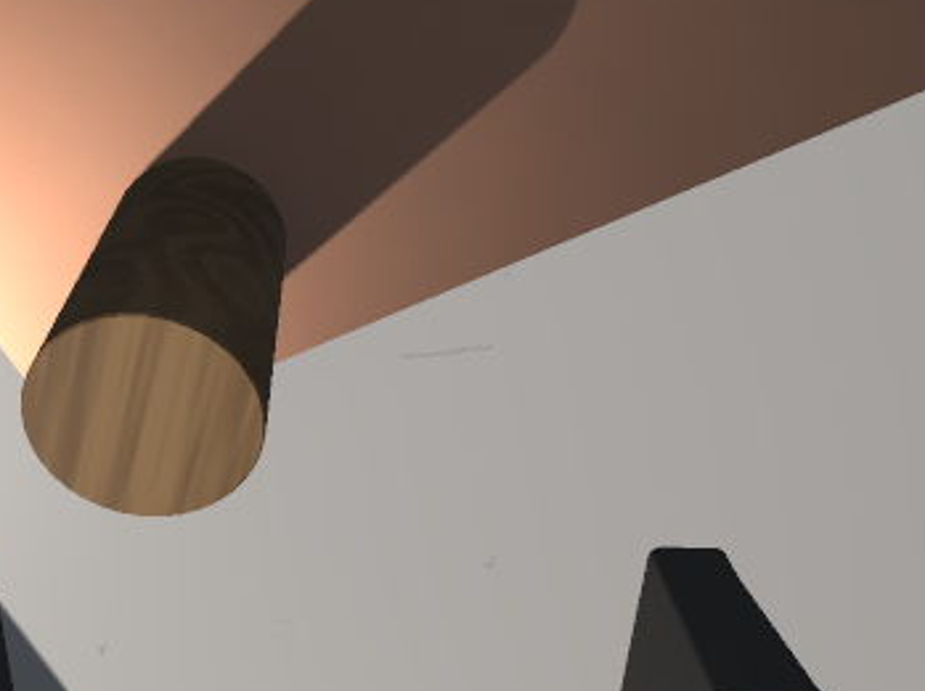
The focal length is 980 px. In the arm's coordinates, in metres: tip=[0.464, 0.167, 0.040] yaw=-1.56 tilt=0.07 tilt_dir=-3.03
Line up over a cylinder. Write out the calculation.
Cylinder: at (165, 345)
Spot straight below the gripper: (327, 247)
Offset right in the image ≈ -0.024 m
Offset up in the image ≈ 0.015 m (measured parallel to the ground, though from here the point appears below the landing spot)
Image right, in the arm's axes = (cos(yaw), sin(yaw)) = (cos(-1.56), sin(-1.56)) = (0.011, -1.000)
Image up, in the arm's axes = (-sin(yaw), cos(yaw)) = (1.000, 0.011)
Move = offset right × image right + offset up × image up = -0.024 × (0.011, -1.000) + 0.015 × (1.000, 0.011) = (0.015, 0.024) m
Target = tip + move = (0.464, 0.167) + (0.015, 0.024) = (0.479, 0.191) m
Length of the move = √(0.015² + 0.024²) = 0.028 m
Lined up before the move (within 0.02 m)? 0.028 ≥ 0.02, so no
